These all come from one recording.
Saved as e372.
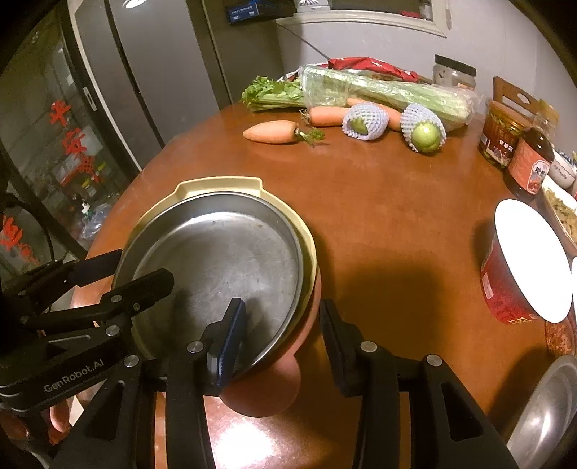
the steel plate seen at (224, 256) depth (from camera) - 150 millimetres.
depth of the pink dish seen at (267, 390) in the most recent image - 94 millimetres.
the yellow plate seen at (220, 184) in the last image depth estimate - 162 millimetres.
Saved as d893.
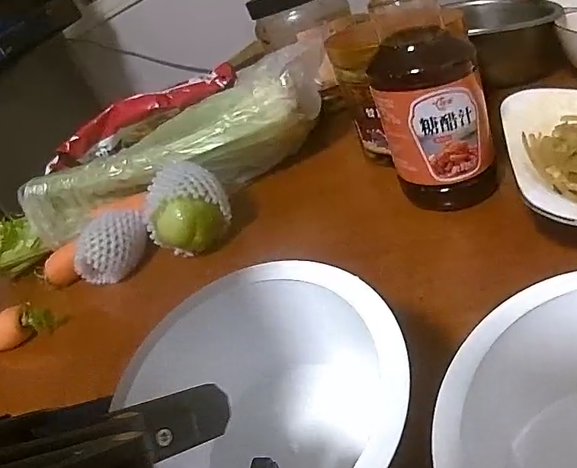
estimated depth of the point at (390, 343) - 128 millimetres.
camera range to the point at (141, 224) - 362 millimetres.
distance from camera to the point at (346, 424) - 151 millimetres.
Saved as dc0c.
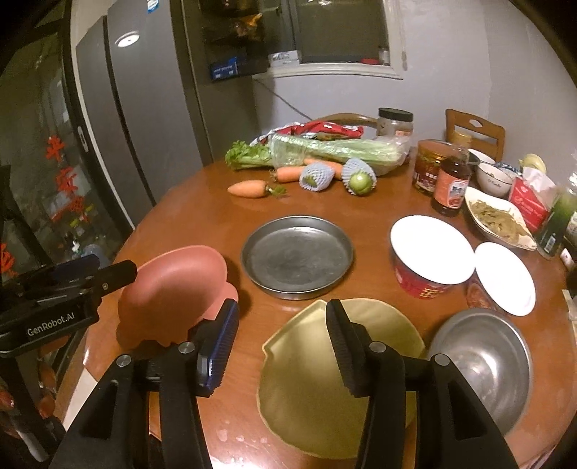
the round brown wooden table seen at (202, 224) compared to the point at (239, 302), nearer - The point at (239, 302).
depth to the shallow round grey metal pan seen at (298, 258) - 288 millimetres.
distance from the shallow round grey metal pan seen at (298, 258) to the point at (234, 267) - 85 millimetres.
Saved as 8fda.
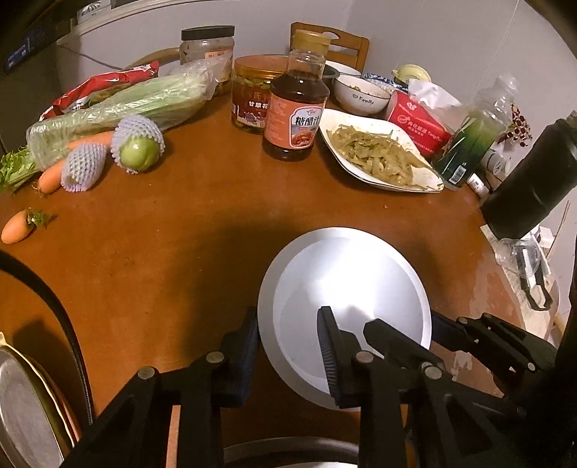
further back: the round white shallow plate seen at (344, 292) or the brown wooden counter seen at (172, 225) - The brown wooden counter.
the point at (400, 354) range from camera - 97 millimetres.
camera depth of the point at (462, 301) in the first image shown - 127 millimetres.
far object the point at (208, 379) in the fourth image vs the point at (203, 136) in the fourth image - The point at (203, 136) in the fourth image.
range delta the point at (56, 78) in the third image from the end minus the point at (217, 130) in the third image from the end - 819 millimetres.
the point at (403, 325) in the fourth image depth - 132 millimetres.
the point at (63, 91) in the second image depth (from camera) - 1194 millimetres.
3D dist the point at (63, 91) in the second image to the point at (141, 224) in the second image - 1070 millimetres.
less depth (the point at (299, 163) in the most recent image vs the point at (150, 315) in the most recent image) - The point at (150, 315) in the most recent image.
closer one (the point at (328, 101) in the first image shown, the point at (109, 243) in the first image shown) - The point at (109, 243) in the first image shown.
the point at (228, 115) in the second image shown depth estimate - 354 millimetres.
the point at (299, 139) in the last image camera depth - 237 millimetres.
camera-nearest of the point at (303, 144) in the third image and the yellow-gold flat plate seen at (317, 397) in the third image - The yellow-gold flat plate seen at (317, 397) in the third image.
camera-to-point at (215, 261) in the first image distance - 149 millimetres.
